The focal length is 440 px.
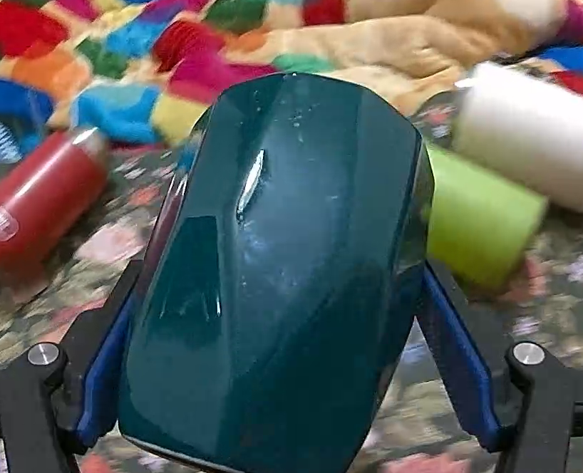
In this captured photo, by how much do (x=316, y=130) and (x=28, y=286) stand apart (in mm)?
266

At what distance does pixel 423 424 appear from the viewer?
0.697 ft

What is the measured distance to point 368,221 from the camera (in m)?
0.083

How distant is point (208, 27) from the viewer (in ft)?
2.062

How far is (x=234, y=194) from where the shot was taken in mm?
84

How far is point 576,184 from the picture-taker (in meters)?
0.260

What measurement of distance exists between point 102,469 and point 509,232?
25.2cm

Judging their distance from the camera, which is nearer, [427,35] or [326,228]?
[326,228]

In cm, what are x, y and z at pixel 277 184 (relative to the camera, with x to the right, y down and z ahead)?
(-0.3, -1.0, 8.3)

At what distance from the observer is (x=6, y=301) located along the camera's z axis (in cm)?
25.6

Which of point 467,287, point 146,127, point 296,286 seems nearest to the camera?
point 296,286

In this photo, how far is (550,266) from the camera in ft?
0.886

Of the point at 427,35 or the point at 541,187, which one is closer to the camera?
the point at 541,187

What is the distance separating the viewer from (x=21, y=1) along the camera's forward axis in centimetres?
56.8

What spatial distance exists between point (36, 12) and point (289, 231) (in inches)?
29.23

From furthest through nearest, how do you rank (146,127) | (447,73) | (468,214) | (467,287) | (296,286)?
1. (447,73)
2. (146,127)
3. (467,287)
4. (468,214)
5. (296,286)

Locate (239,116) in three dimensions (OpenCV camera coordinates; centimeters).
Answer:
(-1.1, -2.5, 8.9)

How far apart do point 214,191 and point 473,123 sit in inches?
9.63

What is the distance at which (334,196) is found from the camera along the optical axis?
8.2 centimetres

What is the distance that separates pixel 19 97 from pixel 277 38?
407 millimetres

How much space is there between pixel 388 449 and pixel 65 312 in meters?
0.208

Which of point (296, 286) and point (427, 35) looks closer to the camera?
point (296, 286)

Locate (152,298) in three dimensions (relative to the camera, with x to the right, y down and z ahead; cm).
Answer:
(-2.7, 1.3, 8.2)
